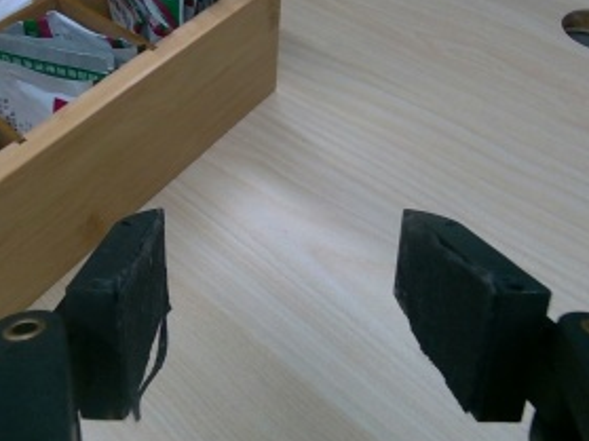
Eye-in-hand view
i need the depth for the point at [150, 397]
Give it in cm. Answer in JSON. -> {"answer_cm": 18.7}
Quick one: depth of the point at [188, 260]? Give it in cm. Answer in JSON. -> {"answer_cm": 22.3}
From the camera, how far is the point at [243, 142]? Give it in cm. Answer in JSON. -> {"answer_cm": 26.7}
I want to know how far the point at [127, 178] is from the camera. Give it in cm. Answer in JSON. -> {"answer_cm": 21.2}
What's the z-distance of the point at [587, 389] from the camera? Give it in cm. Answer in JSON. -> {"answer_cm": 6.1}
